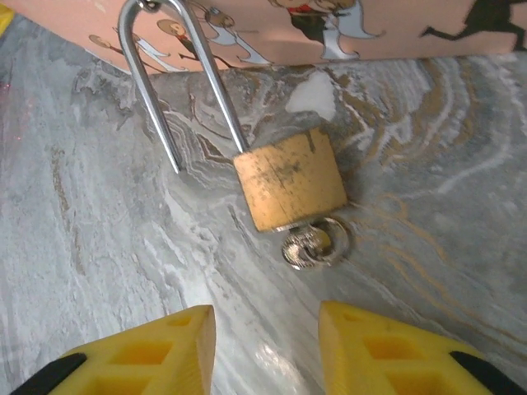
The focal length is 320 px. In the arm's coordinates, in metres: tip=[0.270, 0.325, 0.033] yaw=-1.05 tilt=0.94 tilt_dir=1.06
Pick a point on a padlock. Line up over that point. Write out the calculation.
Padlock: at (290, 179)
Going straight down, the gripper lands at: (295, 317)
Gap right in the image ≈ 0.015 m
Gap up in the image ≈ 0.038 m
Image right, in the arm's axes = (cos(yaw), sin(yaw)) = (cos(-1.05), sin(-1.05)) = (0.498, -0.867)
Image up, in the arm's axes = (-sin(yaw), cos(yaw)) = (0.867, 0.498)
Move = gap right * image right + gap up * image up = 0.015 * (0.498, -0.867) + 0.038 * (0.867, 0.498) = (0.040, 0.006) m
New position = tip + move = (0.270, 0.325) + (0.040, 0.006) = (0.310, 0.331) m
Length of the move = sqrt(0.040^2 + 0.006^2) = 0.040 m
Lined up already (within 0.02 m)? 0.040 >= 0.02, so no
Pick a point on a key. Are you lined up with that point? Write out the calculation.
Key: at (315, 243)
Going straight down, the gripper lands at: (295, 317)
Gap right in the image ≈ 0.011 m
Gap up in the image ≈ 0.023 m
Image right, in the arm's axes = (cos(yaw), sin(yaw)) = (cos(-1.05), sin(-1.05)) = (0.498, -0.867)
Image up, in the arm's axes = (-sin(yaw), cos(yaw)) = (0.867, 0.498)
Move = gap right * image right + gap up * image up = 0.011 * (0.498, -0.867) + 0.023 * (0.867, 0.498) = (0.025, 0.002) m
New position = tip + move = (0.270, 0.325) + (0.025, 0.002) = (0.295, 0.327) m
Length of the move = sqrt(0.025^2 + 0.002^2) = 0.025 m
Lined up (within 0.02 m)? 0.025 >= 0.02, so no
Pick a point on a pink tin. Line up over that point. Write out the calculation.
Pink tin: at (395, 29)
Going straight down, the gripper lands at: (295, 317)
Gap right in the image ≈ 0.047 m
Gap up in the image ≈ 0.077 m
Image right, in the arm's axes = (cos(yaw), sin(yaw)) = (cos(-1.05), sin(-1.05)) = (0.498, -0.867)
Image up, in the arm's axes = (-sin(yaw), cos(yaw)) = (0.867, 0.498)
Move = gap right * image right + gap up * image up = 0.047 * (0.498, -0.867) + 0.077 * (0.867, 0.498) = (0.090, -0.002) m
New position = tip + move = (0.270, 0.325) + (0.090, -0.002) = (0.360, 0.323) m
Length of the move = sqrt(0.090^2 + (-0.002)^2) = 0.090 m
Lined up already (within 0.02 m)? 0.090 >= 0.02, so no
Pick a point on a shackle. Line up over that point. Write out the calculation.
Shackle: at (148, 90)
Going straight down, the gripper lands at: (295, 317)
Gap right in the image ≈ -0.022 m
Gap up in the image ≈ 0.069 m
Image right, in the arm's axes = (cos(yaw), sin(yaw)) = (cos(-1.05), sin(-1.05)) = (0.498, -0.867)
Image up, in the arm's axes = (-sin(yaw), cos(yaw)) = (0.867, 0.498)
Move = gap right * image right + gap up * image up = -0.022 * (0.498, -0.867) + 0.069 * (0.867, 0.498) = (0.049, 0.053) m
New position = tip + move = (0.270, 0.325) + (0.049, 0.053) = (0.319, 0.378) m
Length of the move = sqrt(0.049^2 + 0.053^2) = 0.072 m
Lined up already (within 0.02 m)? 0.072 >= 0.02, so no
